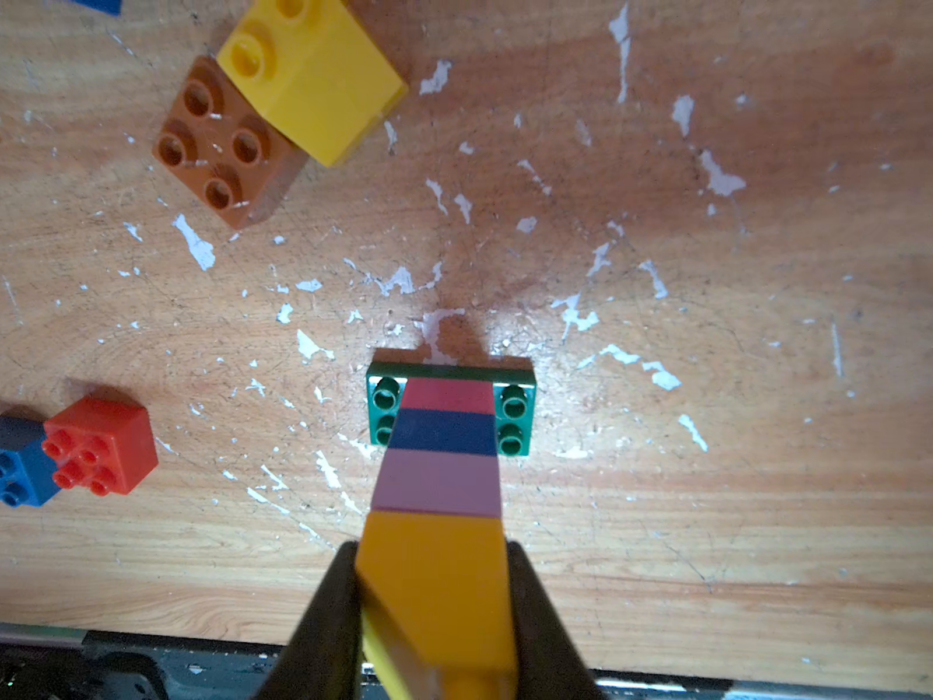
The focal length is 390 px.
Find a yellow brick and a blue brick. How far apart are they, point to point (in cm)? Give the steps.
Yellow brick: pixel (430, 564), depth ≈ 8.0 cm
Blue brick: pixel (2, 458), depth ≈ 17.4 cm
Offset in the image plane ≈ 19.0 cm
Depth offset = 17.4 − 8.0 = 9.4 cm
Distance = √(offset in the image plane² + depth offset²) = √(19.0² + 9.4²) = 21.2 cm
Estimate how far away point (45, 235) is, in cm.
15.1
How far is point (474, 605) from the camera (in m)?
0.07
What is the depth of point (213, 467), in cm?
18.8
